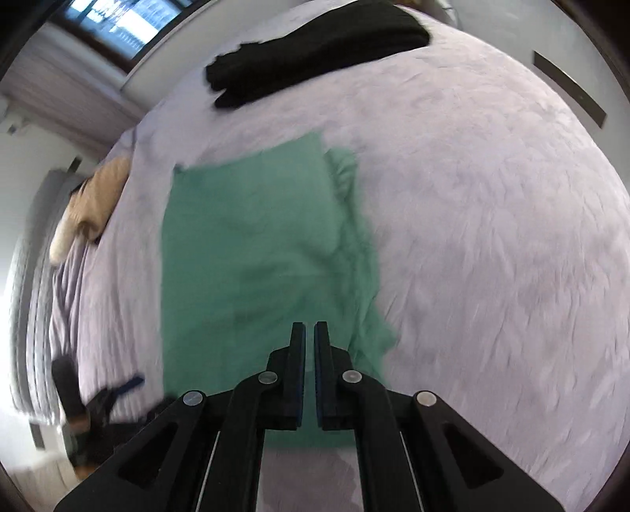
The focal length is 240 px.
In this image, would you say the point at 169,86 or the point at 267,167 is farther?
the point at 169,86

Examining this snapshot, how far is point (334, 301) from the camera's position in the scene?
18.9 centimetres

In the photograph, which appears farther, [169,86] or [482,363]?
[169,86]

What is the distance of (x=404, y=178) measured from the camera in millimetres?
185

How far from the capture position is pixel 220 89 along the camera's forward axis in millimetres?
376

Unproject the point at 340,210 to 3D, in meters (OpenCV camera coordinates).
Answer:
(0.026, -0.049, 0.204)

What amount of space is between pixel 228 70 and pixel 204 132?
0.14 meters

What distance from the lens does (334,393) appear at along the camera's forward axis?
0.232ft

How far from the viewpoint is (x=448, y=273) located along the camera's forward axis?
150 millimetres

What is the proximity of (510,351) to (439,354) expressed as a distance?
5.3cm

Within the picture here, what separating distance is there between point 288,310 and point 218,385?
11.8 centimetres

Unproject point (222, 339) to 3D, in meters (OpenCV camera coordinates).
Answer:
(-0.093, 0.076, 0.238)

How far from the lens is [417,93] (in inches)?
7.59

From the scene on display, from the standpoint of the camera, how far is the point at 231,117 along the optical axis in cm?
36.8

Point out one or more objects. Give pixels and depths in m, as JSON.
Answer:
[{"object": "green garment", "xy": [244, 256], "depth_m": 0.249}]

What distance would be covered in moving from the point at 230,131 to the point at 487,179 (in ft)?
1.23

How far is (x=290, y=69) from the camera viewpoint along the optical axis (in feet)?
1.04

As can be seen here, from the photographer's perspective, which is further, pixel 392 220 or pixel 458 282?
pixel 392 220
